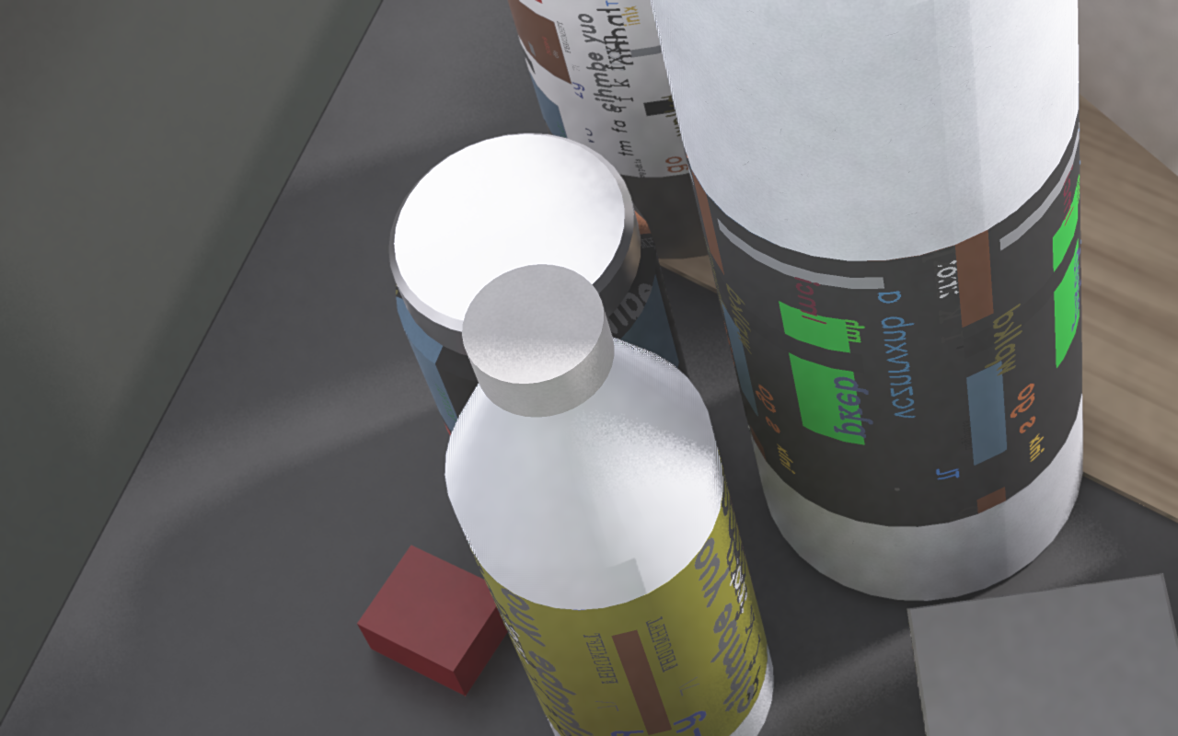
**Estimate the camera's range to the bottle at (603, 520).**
51.5 cm.

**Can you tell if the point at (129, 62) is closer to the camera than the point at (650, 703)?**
Nope.

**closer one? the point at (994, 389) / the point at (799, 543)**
The point at (994, 389).

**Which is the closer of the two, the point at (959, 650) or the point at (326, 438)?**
The point at (959, 650).

